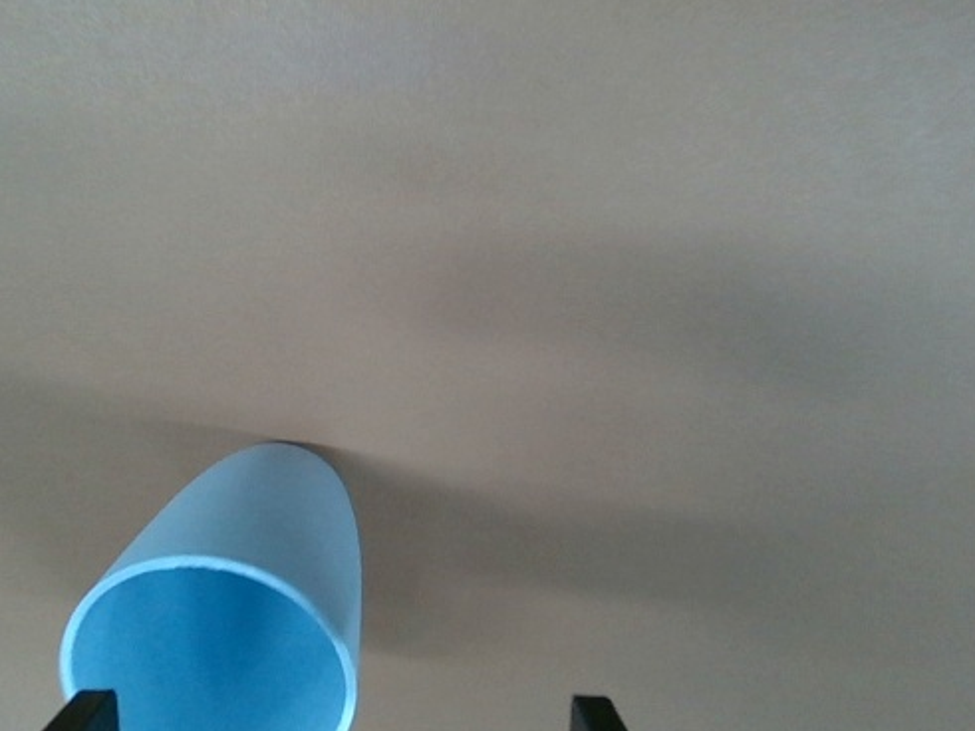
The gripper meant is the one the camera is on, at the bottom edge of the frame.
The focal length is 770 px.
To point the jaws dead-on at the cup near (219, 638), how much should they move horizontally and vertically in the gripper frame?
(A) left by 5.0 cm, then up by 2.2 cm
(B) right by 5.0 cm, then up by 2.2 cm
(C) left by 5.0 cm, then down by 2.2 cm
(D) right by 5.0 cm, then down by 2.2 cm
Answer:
C
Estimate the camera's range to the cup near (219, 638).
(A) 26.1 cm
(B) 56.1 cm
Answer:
A
